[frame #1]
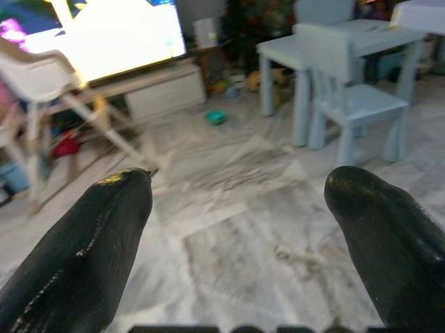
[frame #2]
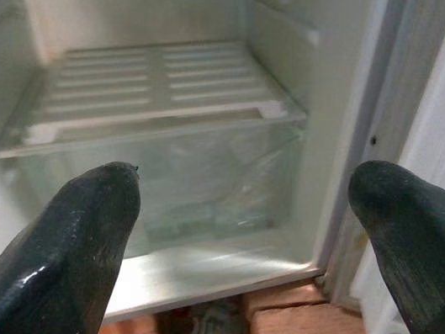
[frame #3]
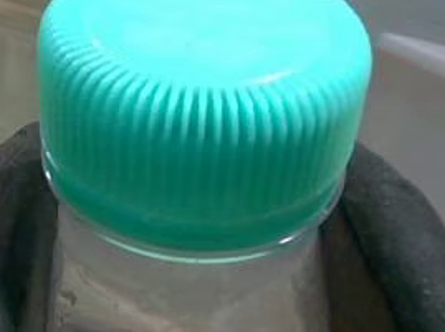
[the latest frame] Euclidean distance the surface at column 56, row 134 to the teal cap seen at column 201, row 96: 0.017 metres
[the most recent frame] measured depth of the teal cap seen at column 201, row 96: 0.059 metres
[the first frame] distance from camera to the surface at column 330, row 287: 0.902 metres
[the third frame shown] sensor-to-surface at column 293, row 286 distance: 0.076 metres
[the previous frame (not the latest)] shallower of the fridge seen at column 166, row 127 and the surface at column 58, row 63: the fridge seen at column 166, row 127
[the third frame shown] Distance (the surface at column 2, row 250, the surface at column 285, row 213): 0.027 metres
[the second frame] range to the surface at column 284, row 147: 0.449 metres
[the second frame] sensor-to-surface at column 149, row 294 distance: 0.487 metres
